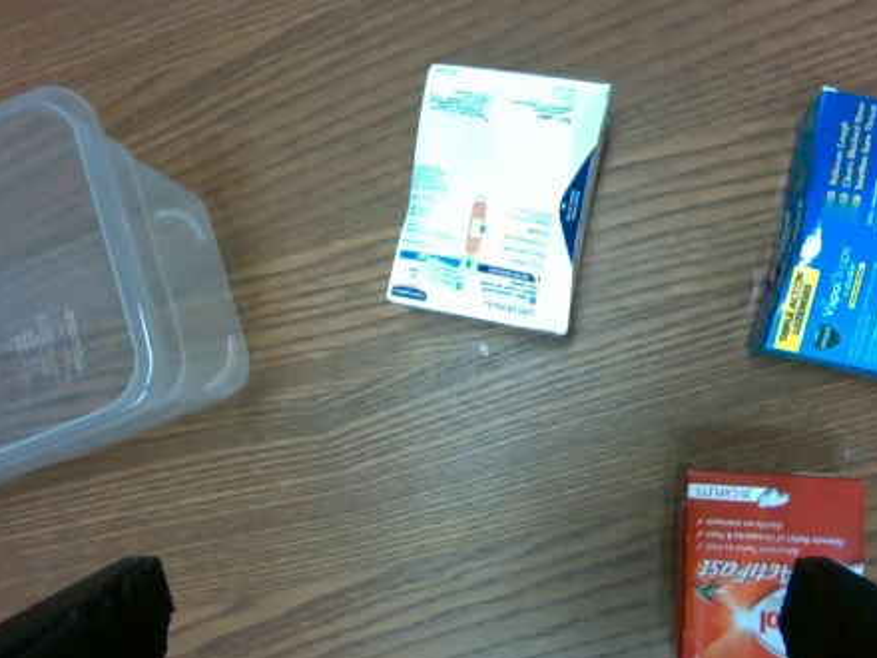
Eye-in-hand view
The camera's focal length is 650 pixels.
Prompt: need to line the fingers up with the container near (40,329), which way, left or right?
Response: Left, judging by the image.

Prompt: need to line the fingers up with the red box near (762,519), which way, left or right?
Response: Right, judging by the image.

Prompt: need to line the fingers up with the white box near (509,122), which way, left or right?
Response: Right, judging by the image.

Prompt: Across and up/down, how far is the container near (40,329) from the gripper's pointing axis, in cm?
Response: The gripper should go 23.7 cm left and 6.3 cm down.

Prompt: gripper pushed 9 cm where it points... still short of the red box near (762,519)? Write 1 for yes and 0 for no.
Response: 1

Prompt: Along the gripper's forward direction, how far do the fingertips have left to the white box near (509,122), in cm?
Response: Roughly 22.6 cm ahead of the tips.

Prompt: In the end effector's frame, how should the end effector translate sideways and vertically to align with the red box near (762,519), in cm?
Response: The in-plane displacement from the gripper axis to the red box near (762,519) amounts to 12.0 cm right and 9.9 cm down.

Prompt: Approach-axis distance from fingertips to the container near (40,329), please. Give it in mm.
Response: The container near (40,329) is 256 mm ahead.

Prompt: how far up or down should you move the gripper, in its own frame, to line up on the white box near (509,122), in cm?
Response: For the arm to point straight at the white box near (509,122), its up/down shift in the gripper frame is 4.7 cm up.

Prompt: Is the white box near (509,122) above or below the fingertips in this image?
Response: The white box near (509,122) appears above the fingertips in the image.

